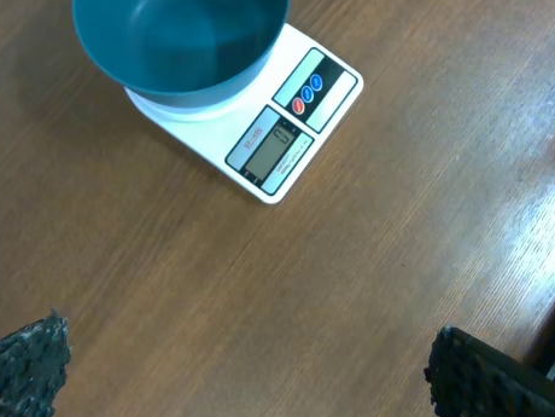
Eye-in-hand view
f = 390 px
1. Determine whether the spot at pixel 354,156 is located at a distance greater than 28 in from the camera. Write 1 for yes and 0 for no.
0
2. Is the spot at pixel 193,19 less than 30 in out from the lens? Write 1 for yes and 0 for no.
1
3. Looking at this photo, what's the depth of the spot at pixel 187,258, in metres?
0.358
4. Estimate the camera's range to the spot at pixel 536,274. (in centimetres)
36.0
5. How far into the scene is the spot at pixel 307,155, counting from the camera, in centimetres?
36.2
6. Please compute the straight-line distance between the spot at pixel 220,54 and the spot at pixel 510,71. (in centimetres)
28.5
